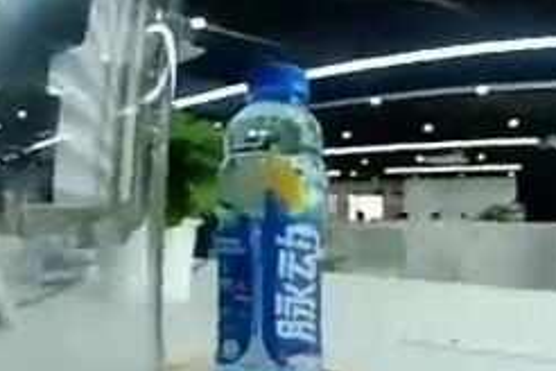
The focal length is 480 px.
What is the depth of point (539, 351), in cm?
47.2
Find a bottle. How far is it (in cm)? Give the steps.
Location: (274, 173)
Opposite edges: (218, 234), (319, 236)
Apparent size = √((319 − 218)² + (236 − 234)²) = 101 px
Actual size ≈ 6.0 cm
Distance from the camera = focal length × actual size ÷ apparent size = 480 × 6.0 ÷ 101 = 28.5 cm
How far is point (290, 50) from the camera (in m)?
4.34
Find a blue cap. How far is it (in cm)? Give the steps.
Location: (274, 78)
Opposite edges: (247, 79), (308, 84)
Apparent size = √((308 − 247)² + (84 − 79)²) = 61 px
Actual size ≈ 3.8 cm
Distance from the camera = focal length × actual size ÷ apparent size = 480 × 3.8 ÷ 61 = 29.9 cm
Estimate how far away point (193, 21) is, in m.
3.78
